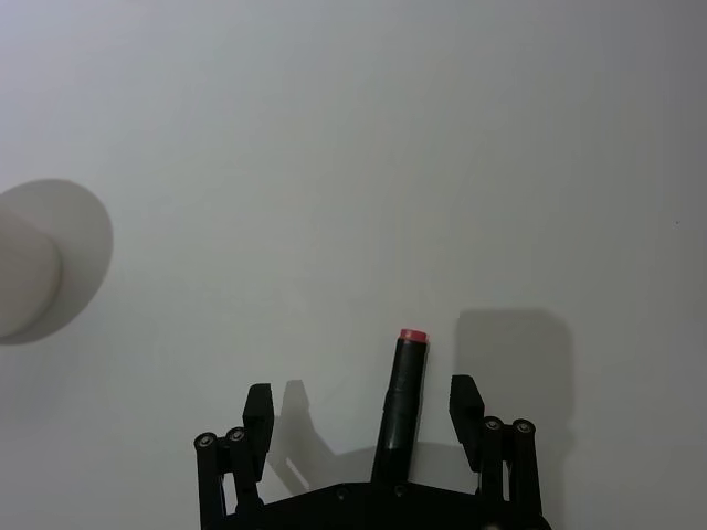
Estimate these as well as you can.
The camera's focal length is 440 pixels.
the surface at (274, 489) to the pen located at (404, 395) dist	70mm
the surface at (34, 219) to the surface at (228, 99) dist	125mm
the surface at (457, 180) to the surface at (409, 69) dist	74mm
